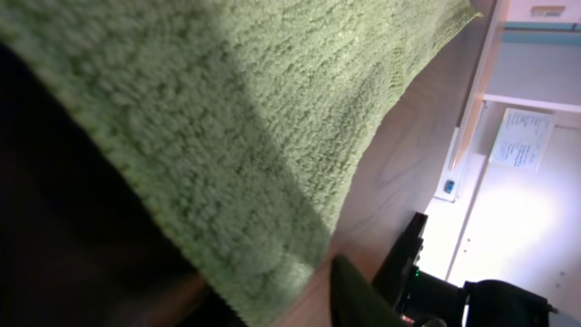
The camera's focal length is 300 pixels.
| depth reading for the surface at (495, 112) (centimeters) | 256.8 |
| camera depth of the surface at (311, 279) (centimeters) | 15.8 |
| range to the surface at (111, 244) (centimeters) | 5.7 |
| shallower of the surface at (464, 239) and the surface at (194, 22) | surface at (194, 22) |
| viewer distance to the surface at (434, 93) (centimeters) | 33.3 |
